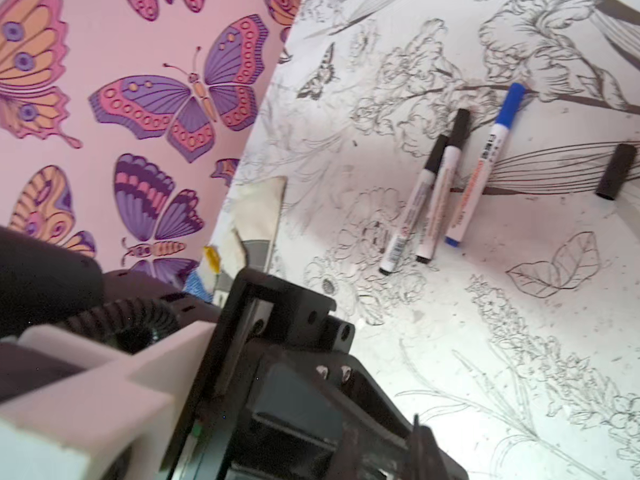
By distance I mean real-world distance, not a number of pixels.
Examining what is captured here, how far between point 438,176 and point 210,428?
261 millimetres

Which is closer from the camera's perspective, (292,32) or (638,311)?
(638,311)

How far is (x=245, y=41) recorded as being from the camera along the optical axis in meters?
0.664

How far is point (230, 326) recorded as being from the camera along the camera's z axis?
149mm

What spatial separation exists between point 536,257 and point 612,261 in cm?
4.9

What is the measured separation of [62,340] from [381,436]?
94mm

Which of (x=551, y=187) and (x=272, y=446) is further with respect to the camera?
(x=551, y=187)

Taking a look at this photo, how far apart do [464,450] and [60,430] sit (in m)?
0.278

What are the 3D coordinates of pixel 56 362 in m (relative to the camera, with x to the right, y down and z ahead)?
(-0.059, 0.026, 0.095)

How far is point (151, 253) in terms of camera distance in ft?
2.402

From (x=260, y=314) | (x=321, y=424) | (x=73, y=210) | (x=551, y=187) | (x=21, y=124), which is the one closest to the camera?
(x=321, y=424)

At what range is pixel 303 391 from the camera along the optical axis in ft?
0.419

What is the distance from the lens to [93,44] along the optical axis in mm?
577

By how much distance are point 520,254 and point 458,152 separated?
105mm

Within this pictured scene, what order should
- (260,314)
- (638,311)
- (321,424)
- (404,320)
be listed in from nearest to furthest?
1. (321,424)
2. (260,314)
3. (638,311)
4. (404,320)

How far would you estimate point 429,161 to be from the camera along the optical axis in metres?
0.330

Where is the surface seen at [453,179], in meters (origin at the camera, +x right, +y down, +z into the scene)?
(0.125, -0.053, 0.319)

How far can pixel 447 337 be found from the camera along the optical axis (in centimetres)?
29.4

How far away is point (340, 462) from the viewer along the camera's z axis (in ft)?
0.259

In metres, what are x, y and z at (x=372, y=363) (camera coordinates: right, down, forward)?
(0.054, 0.114, 0.351)

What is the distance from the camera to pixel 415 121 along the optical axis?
0.369m

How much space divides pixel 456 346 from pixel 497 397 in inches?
1.88

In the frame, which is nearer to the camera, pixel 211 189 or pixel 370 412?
pixel 370 412
